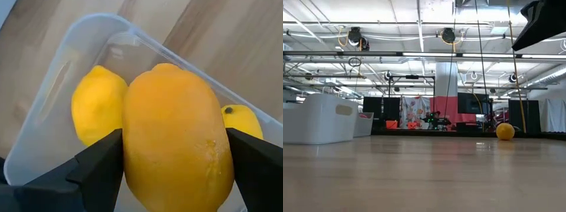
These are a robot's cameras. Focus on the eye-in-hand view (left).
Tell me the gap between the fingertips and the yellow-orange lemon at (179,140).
Approx. 0.028 m
